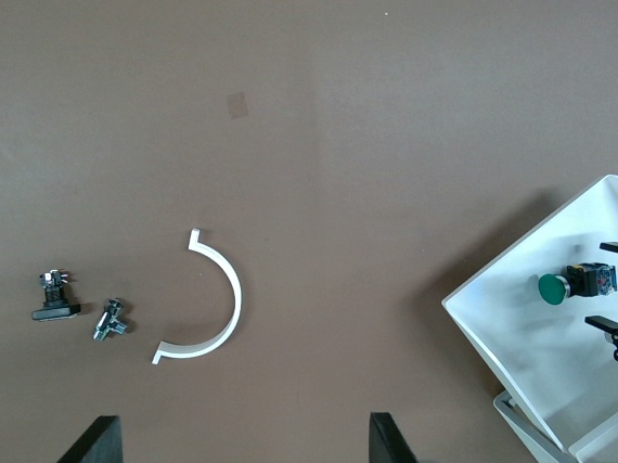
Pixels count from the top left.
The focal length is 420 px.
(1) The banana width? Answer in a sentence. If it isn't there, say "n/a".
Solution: n/a
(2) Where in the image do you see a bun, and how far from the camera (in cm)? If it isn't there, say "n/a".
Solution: n/a
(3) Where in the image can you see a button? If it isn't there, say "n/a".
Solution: <559, 287>
